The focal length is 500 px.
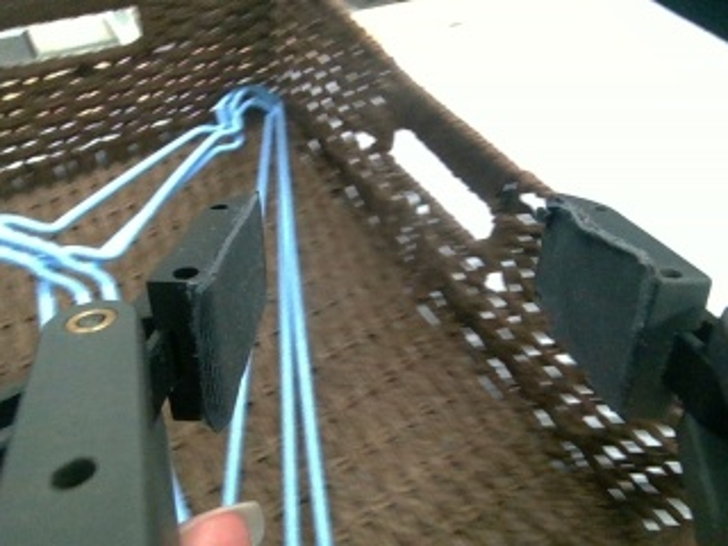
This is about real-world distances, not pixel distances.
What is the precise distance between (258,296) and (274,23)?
0.950 feet

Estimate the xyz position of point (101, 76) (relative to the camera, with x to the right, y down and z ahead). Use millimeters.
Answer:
(-162, -121, 305)

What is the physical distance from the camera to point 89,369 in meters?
0.066

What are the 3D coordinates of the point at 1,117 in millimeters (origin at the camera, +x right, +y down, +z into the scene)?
(-211, -91, 288)

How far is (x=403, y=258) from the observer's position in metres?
0.301

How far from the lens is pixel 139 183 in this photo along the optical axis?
0.323m

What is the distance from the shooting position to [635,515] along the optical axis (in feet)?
0.709

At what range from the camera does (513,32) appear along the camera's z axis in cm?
52.0

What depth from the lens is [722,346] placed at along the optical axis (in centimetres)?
7.0

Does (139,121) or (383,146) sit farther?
(139,121)

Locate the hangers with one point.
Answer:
(287, 283)

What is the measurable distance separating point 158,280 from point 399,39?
0.470 metres

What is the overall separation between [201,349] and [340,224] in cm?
24.4

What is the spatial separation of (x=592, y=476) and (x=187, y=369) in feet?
0.716

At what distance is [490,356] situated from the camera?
264mm

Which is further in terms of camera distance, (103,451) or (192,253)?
(192,253)

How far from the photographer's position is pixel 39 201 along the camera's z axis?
0.304 m

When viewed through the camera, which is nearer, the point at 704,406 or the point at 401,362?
the point at 704,406
